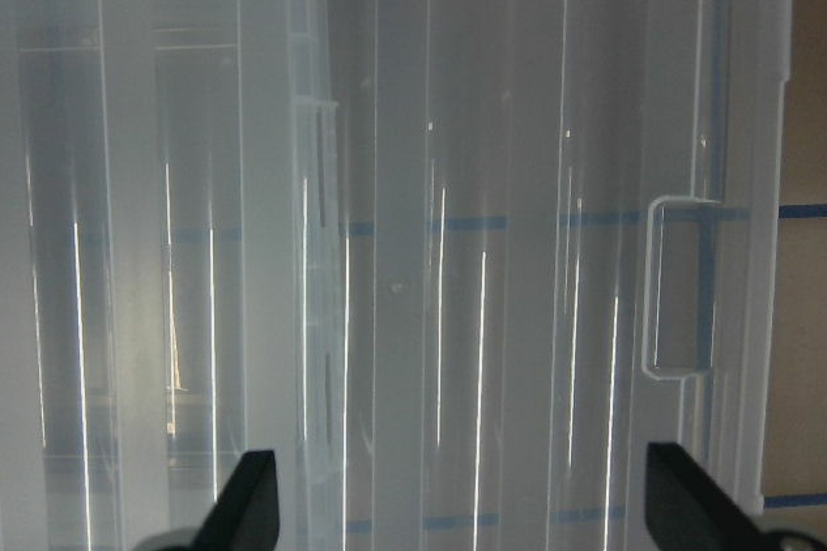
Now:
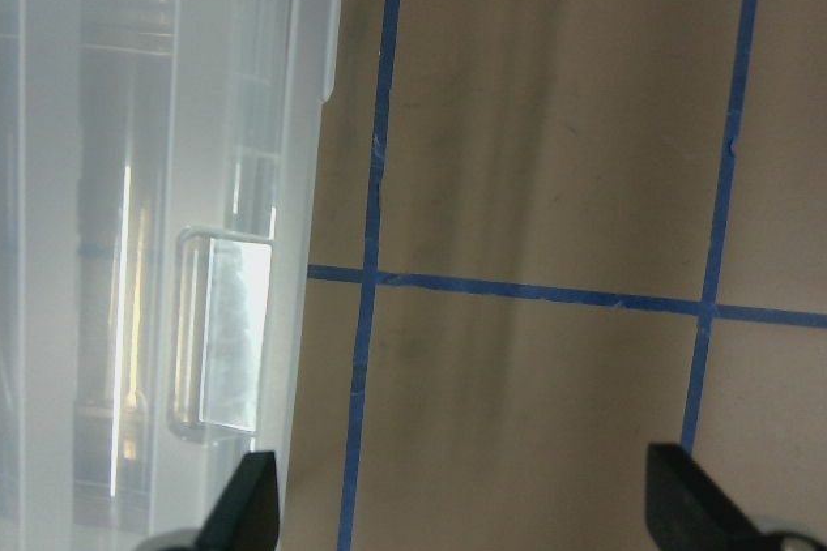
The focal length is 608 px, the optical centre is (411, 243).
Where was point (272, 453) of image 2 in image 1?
on the gripper
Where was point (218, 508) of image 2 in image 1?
on the gripper
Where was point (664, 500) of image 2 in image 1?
on the gripper
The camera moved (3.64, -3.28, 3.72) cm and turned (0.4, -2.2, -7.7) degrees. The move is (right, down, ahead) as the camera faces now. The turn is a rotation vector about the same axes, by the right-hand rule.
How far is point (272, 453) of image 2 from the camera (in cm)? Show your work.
In image 1: it moves with the camera, so can't triangulate
Depth ≈ 14.4 cm
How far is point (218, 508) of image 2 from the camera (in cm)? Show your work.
In image 1: it moves with the camera, so can't triangulate
Depth ≈ 11.9 cm
